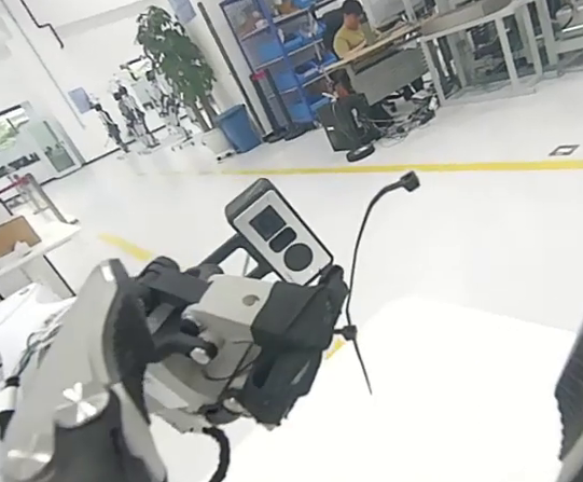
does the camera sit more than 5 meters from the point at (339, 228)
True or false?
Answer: false
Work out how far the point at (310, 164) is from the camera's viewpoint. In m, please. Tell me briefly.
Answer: The point at (310, 164) is at a depth of 4.11 meters.
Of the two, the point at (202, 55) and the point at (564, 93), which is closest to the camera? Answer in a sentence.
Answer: Of the point at (202, 55) and the point at (564, 93), nearest the camera position is the point at (564, 93).
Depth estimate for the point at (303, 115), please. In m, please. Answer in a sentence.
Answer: From the lens, the point at (303, 115) is about 5.15 meters away.
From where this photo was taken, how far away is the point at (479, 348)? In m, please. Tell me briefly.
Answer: The scene depth at the point at (479, 348) is 0.54 meters.
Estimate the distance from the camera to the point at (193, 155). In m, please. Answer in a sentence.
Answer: The camera's distance to the point at (193, 155) comes out to 6.04 meters.
